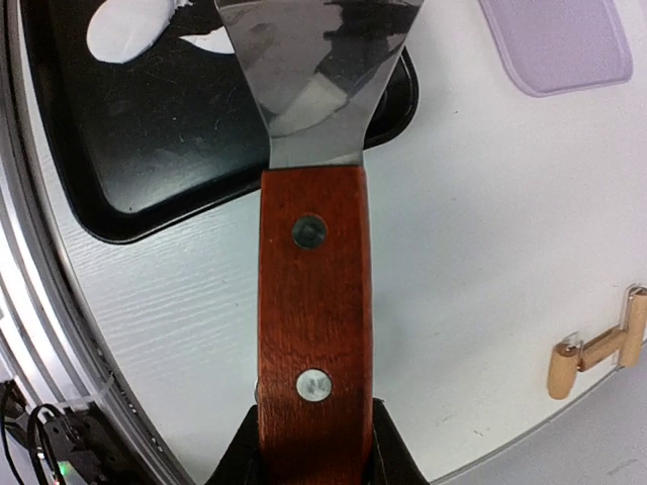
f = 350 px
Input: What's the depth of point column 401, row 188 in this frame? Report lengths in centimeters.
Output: approx. 24.2 centimeters
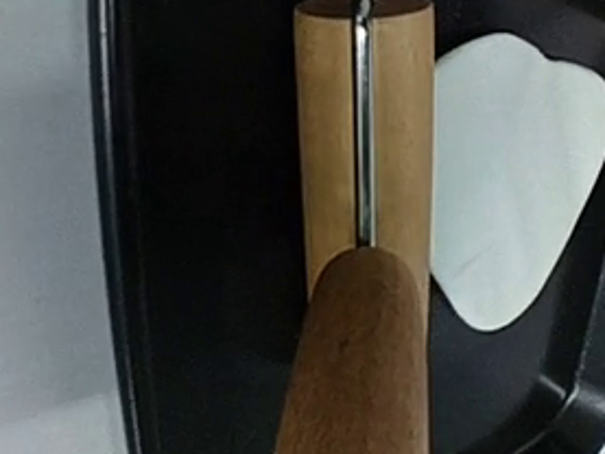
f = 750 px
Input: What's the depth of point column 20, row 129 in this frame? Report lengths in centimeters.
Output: approx. 13.6 centimeters
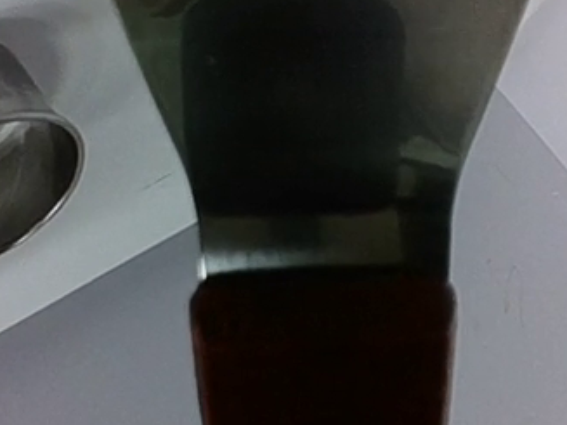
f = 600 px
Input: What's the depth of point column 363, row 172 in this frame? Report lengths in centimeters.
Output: approx. 5.7 centimeters
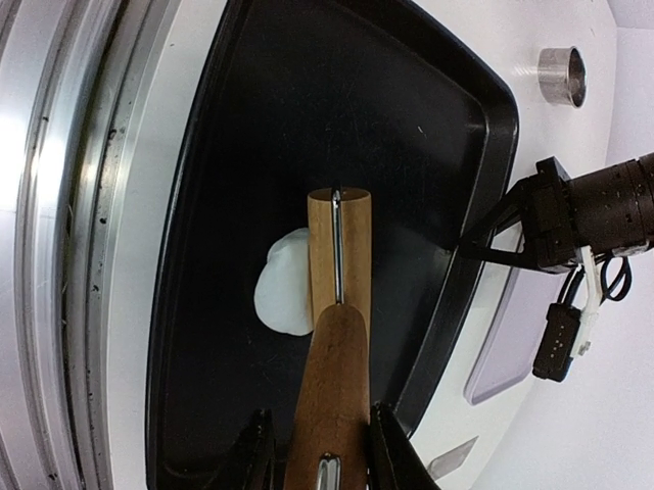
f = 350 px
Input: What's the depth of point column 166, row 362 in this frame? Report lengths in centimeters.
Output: approx. 17.0 centimeters
